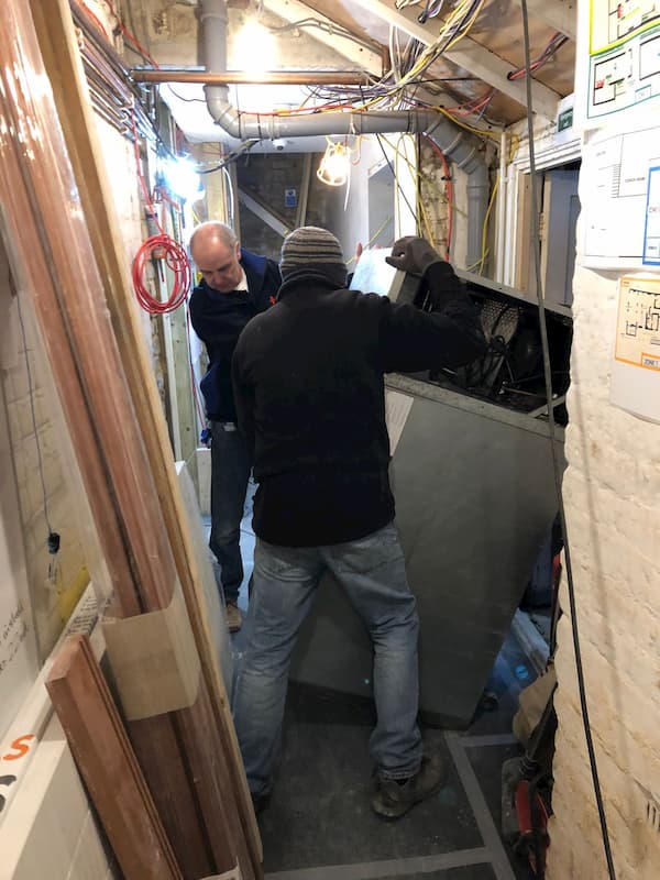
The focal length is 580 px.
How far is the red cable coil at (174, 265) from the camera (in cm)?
256.1
